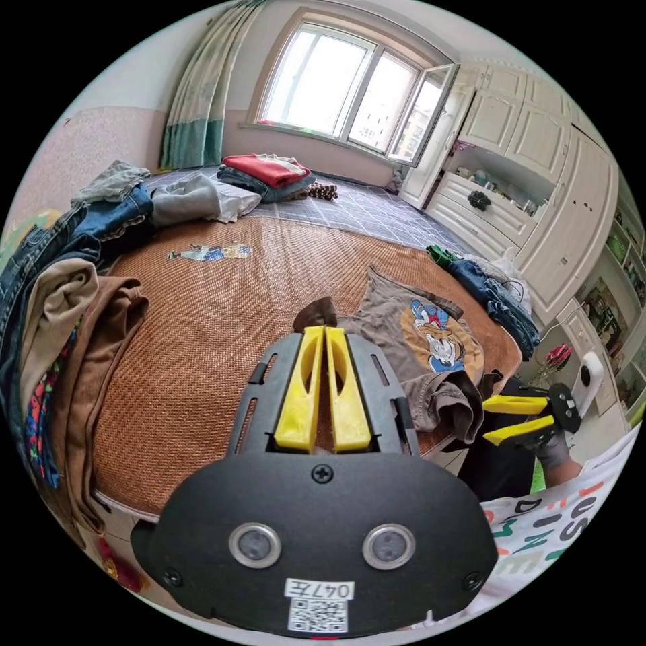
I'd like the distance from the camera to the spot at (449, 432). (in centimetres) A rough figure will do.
About 29 cm
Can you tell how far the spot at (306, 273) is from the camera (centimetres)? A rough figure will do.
About 50 cm
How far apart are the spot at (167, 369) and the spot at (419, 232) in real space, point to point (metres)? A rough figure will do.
About 1.84 m
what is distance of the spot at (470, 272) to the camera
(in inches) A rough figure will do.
About 37 in
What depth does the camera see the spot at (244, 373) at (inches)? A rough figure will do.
About 11 in
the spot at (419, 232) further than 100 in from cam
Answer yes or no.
No
